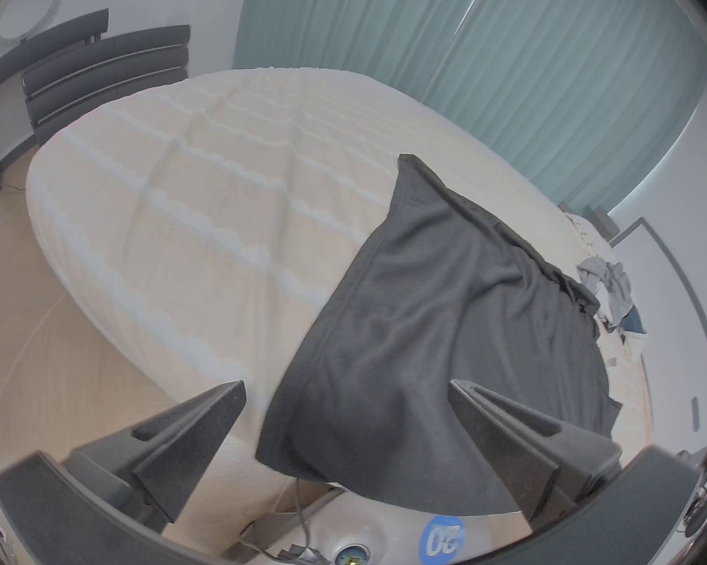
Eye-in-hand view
further back: the surface at (x=152, y=319) or the surface at (x=520, y=124): The surface at (x=520, y=124)
the surface at (x=529, y=144) camera range: 1095 mm
the surface at (x=207, y=383) camera depth: 110 mm
the surface at (x=529, y=144) ↔ the surface at (x=520, y=124) distance: 154 mm
